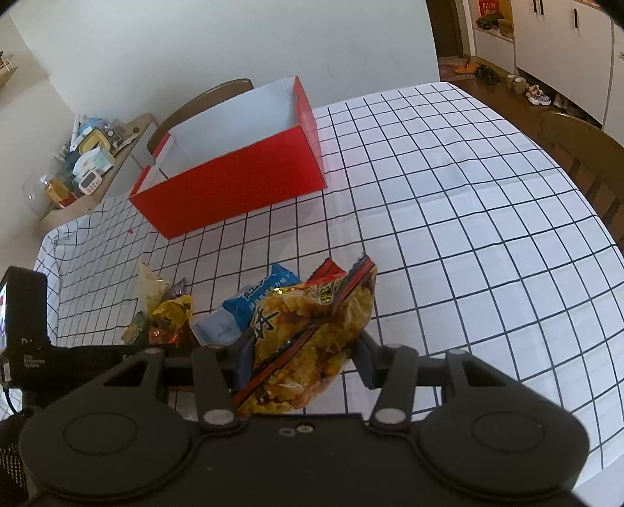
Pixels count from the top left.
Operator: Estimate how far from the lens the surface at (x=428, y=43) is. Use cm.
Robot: It's roughly 89.2 centimeters from the lens.
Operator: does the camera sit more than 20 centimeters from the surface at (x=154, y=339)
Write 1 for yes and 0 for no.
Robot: 1
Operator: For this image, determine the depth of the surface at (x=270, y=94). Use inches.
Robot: Roughly 17.8 inches from the viewpoint.
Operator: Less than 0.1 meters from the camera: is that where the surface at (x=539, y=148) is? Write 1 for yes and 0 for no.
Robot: 0
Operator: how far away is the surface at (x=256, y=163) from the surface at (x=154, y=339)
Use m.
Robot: 0.242 meters
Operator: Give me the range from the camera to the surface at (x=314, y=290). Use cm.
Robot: About 12.8 centimeters.
